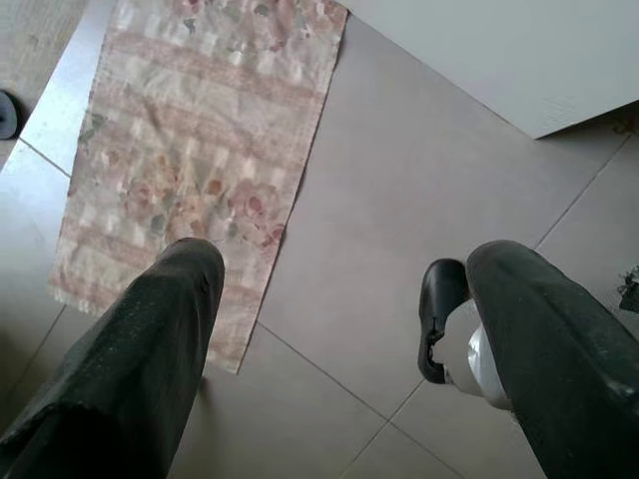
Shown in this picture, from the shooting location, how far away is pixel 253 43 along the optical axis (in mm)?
625

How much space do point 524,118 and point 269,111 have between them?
14.55 inches

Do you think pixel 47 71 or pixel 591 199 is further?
pixel 47 71

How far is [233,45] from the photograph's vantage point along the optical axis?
0.63 metres

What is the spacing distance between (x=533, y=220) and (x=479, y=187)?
0.309ft

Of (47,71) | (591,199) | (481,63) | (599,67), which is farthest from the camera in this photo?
(47,71)

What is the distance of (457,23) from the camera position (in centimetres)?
43.2

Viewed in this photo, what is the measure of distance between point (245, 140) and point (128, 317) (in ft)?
2.01

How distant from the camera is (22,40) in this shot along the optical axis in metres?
0.72

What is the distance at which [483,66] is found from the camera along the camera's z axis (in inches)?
19.10

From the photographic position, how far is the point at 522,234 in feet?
2.01

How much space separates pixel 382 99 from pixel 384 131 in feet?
0.16

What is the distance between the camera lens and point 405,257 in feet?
2.09

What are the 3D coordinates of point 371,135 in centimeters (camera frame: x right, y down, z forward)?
(7.4, -16.1, 62.2)

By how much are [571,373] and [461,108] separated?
1.981 feet

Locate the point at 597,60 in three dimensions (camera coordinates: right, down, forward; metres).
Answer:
(0.229, -0.150, 0.338)

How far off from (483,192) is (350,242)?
0.21 meters

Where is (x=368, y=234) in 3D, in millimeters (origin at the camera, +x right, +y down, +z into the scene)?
(72, -10, 640)

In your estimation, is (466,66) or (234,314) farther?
(234,314)

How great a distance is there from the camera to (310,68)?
619 mm

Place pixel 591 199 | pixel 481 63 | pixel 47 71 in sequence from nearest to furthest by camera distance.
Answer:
1. pixel 481 63
2. pixel 591 199
3. pixel 47 71

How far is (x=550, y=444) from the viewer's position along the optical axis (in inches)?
2.80
